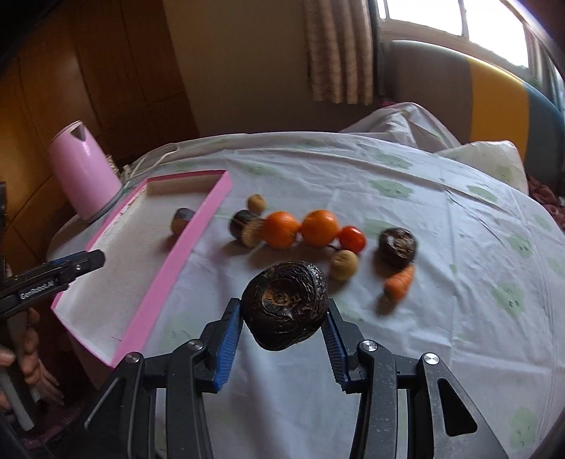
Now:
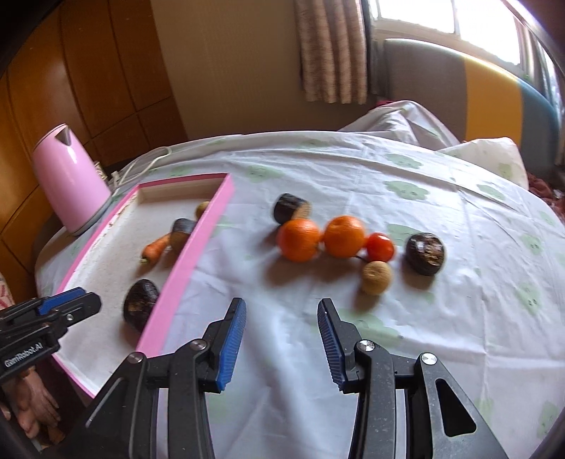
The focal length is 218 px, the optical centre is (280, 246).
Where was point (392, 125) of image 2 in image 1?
[391, 127]
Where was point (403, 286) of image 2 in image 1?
[371, 275]
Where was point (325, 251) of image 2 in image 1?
[302, 241]
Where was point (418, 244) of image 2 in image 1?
[389, 237]
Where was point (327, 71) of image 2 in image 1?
[334, 71]
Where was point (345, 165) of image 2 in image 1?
[336, 164]
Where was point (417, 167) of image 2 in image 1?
[407, 167]
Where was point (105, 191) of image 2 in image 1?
[116, 183]
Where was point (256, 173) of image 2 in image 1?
[253, 170]
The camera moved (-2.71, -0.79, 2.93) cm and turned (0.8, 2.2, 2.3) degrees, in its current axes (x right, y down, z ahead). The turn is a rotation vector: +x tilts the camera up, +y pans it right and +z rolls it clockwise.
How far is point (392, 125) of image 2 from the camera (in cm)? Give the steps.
In image 1: (391, 127)
Lens distortion: too large to triangulate
Estimated depth ≈ 47.5 cm
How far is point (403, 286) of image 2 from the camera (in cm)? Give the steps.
In image 1: (371, 275)
Lens distortion: too large to triangulate
Estimated depth ≈ 16.6 cm
